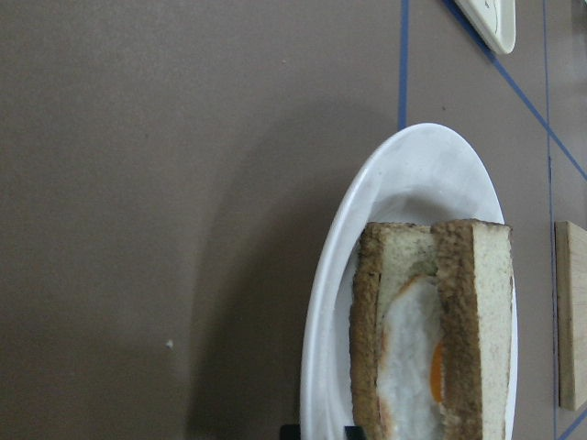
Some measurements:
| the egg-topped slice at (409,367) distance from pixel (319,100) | 0.124 m. |
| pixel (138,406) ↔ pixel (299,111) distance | 0.128 m. |
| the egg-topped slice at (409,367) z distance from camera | 0.177 m. |
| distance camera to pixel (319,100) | 0.197 m. |
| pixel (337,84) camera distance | 0.208 m. |
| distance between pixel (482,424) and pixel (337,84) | 0.160 m. |
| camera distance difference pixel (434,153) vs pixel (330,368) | 0.031 m. |
